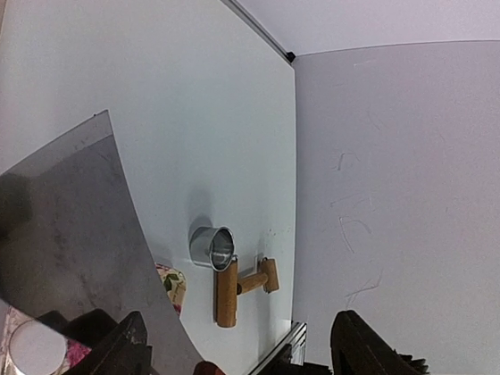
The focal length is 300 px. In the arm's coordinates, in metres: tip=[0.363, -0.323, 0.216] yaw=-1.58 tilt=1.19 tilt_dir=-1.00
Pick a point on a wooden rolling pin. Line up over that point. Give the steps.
Wooden rolling pin: at (229, 286)
Where the gripper would land: (7, 250)
Gap right in the image ≈ 0.304 m
Gap up in the image ≈ -0.084 m
Image right, in the arm's axes = (cos(yaw), sin(yaw)) = (cos(-1.58), sin(-1.58)) = (-0.009, -1.000)
Image up, in the arm's axes = (-sin(yaw), cos(yaw)) = (1.000, -0.009)
Move = gap right × image right + gap up × image up = 0.304 × (-0.009, -1.000) + (-0.084) × (1.000, -0.009) = (-0.087, -0.303) m
Target = tip + move = (0.363, -0.323) + (-0.087, -0.303) = (0.276, -0.626) m
Distance to move = √((-0.087)² + (-0.303)²) = 0.315 m
Lined up already (within 0.02 m)? 0.315 ≥ 0.02, so no
